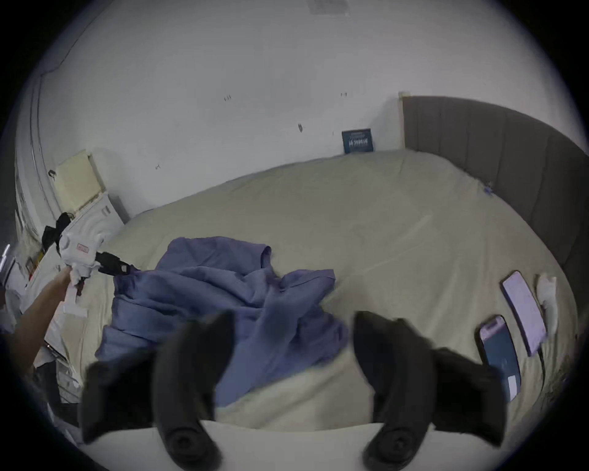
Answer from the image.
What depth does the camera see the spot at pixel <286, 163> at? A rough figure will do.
0.94 m
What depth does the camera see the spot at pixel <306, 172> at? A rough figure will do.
0.71 m
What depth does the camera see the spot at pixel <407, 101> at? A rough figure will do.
0.59 m
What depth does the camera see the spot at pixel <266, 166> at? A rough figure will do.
0.95 m
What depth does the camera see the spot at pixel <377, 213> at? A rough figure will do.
0.37 m
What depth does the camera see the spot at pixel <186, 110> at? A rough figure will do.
0.70 m
